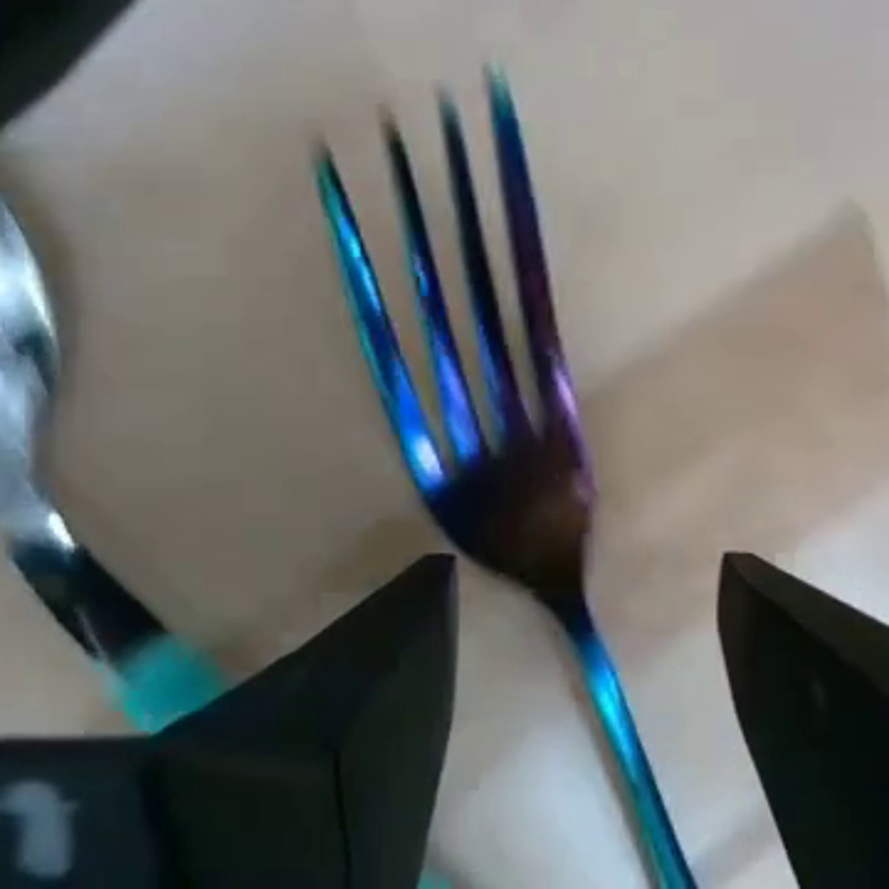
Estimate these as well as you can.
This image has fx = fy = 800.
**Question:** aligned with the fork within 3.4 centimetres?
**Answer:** yes

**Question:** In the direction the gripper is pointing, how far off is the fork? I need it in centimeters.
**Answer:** 1 centimetre

